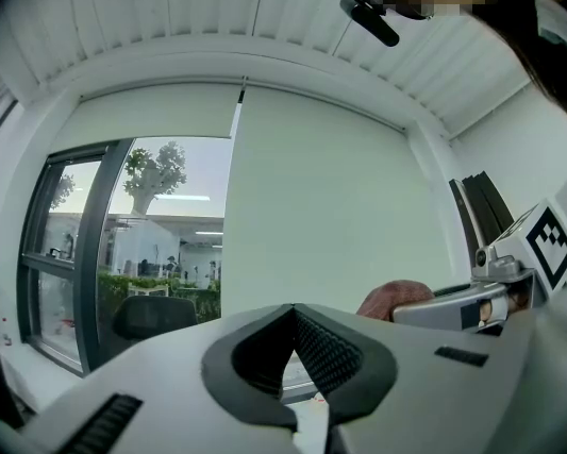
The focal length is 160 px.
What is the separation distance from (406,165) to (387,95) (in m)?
0.79

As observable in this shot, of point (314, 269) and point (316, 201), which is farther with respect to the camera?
point (316, 201)

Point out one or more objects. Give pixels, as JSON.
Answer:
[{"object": "cloth", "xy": [395, 299]}]

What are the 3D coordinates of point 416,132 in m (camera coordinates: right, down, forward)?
(1.460, -1.062, 1.305)

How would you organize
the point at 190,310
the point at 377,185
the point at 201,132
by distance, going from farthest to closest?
the point at 377,185, the point at 201,132, the point at 190,310

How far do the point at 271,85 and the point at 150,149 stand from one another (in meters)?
1.07

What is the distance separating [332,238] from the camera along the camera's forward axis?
838 mm

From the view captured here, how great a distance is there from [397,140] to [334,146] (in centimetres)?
91.0

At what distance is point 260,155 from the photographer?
0.89 m

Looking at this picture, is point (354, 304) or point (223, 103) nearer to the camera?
point (354, 304)

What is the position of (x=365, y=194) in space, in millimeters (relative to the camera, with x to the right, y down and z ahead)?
(544, -222, 985)

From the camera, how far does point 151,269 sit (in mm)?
762

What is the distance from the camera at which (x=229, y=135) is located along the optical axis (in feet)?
2.98

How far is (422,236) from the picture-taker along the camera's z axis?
1.02 m

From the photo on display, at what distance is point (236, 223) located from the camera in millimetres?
754

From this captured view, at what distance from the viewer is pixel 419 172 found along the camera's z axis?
1266 millimetres

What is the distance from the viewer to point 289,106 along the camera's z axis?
1.08 m

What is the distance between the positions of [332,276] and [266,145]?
33.40 inches
